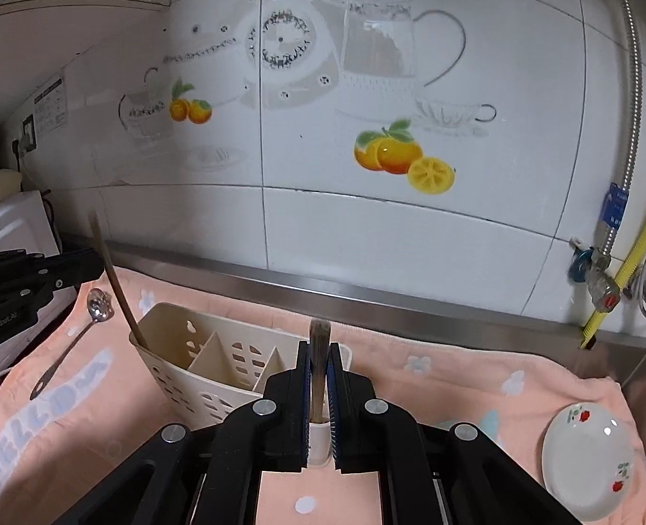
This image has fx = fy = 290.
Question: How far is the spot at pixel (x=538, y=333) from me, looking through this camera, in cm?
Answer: 28.2 centimetres from the camera.

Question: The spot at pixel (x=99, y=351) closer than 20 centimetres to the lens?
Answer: Nope.

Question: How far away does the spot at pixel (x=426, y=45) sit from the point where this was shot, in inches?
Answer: 7.7 inches or so.

